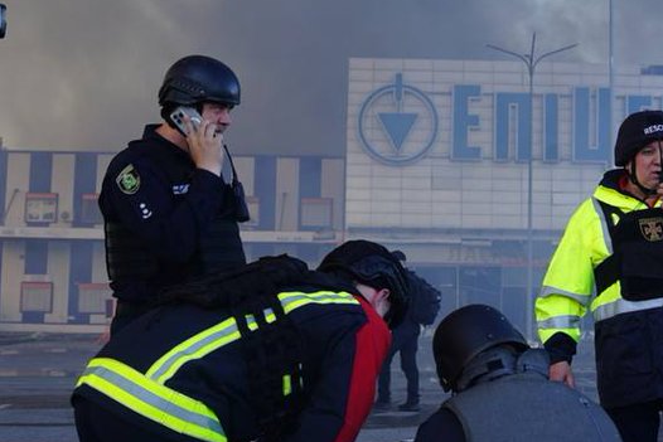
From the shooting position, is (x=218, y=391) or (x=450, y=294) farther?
(x=450, y=294)

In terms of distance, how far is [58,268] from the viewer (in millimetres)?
51987

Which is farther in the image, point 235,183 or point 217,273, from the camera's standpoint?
point 235,183

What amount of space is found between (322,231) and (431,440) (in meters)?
48.5

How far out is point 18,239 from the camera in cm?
5234

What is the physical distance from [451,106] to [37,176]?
71.5 ft

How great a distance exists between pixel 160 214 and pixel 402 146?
42737 mm

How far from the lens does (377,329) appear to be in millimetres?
2815

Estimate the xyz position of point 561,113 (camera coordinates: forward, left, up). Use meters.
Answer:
(45.57, -10.10, 4.70)

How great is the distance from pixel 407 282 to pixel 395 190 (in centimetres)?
4304

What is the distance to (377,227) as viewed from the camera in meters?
45.8

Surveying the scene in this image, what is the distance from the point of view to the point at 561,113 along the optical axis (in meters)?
45.6

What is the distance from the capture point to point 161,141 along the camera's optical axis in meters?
3.78

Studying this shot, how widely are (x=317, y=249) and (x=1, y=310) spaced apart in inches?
588

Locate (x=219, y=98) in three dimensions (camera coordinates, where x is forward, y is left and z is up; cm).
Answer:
(378, 39, 43)

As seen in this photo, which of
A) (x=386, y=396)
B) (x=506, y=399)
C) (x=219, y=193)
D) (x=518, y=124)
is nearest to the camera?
(x=506, y=399)

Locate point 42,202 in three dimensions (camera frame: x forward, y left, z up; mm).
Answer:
(53687, 14003, 974)

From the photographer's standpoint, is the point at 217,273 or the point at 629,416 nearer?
the point at 217,273

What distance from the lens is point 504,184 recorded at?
45627 mm

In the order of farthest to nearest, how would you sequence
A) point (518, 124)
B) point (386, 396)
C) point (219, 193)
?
1. point (518, 124)
2. point (386, 396)
3. point (219, 193)

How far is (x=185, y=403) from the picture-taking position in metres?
2.68

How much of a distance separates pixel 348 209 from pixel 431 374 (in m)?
27.8

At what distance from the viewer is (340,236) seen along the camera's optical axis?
48594mm
